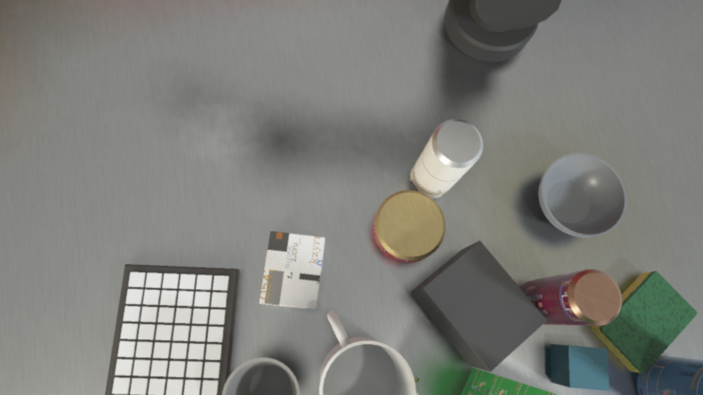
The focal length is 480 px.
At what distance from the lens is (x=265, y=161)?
23.90 inches

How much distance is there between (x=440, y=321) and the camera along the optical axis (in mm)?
539

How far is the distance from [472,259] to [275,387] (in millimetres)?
263

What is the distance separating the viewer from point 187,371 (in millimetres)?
524

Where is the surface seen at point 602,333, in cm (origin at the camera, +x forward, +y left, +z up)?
(56.1, -29.4, -16.0)

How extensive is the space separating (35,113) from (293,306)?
41.2 centimetres

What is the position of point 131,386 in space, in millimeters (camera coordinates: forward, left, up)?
(517, 238, -205)

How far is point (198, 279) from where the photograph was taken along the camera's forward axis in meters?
0.550

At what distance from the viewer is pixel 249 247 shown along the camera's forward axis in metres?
0.579

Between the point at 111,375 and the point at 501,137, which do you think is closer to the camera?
the point at 111,375

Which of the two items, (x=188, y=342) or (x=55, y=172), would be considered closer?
(x=188, y=342)

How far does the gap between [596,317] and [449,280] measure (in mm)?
142

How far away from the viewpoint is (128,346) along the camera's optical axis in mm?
527

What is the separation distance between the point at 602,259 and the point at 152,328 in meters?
0.546

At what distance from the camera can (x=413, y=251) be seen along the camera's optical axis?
1.817ft

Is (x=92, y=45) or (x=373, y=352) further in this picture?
(x=92, y=45)

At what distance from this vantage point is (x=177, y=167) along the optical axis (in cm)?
59.9
